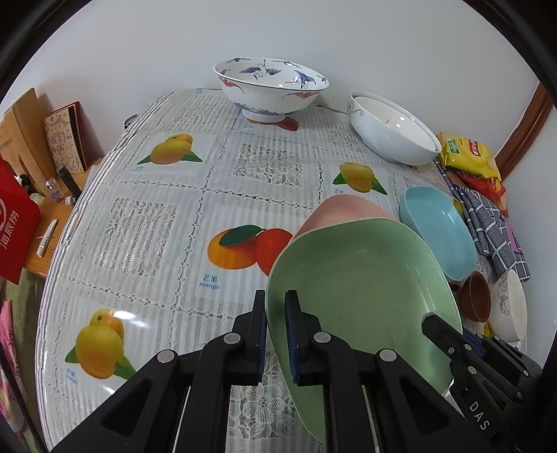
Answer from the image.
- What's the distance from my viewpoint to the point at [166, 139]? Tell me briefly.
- Somewhere near 24.5 centimetres.
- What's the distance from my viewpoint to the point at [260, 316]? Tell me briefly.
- Somewhere near 9.3 centimetres.
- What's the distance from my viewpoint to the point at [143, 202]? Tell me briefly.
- Somewhere near 19.3 centimetres.
